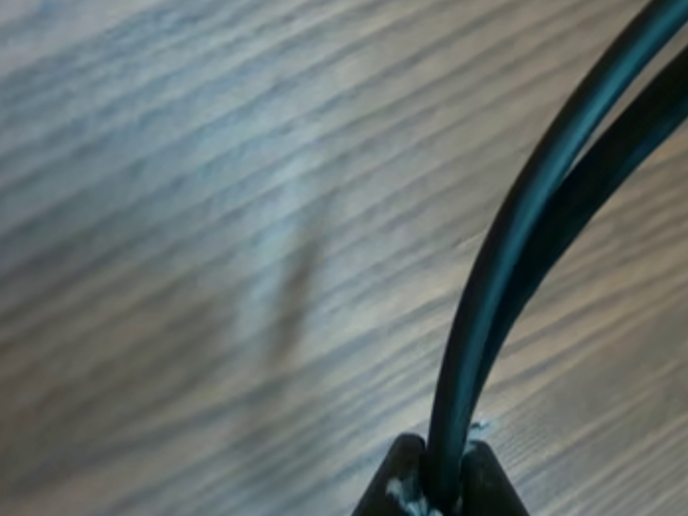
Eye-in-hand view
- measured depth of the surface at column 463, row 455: 8.2 centimeters.
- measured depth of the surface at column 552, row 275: 19.6 centimeters.
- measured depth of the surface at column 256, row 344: 17.5 centimeters.
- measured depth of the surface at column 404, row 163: 18.6 centimeters.
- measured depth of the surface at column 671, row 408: 20.7 centimeters.
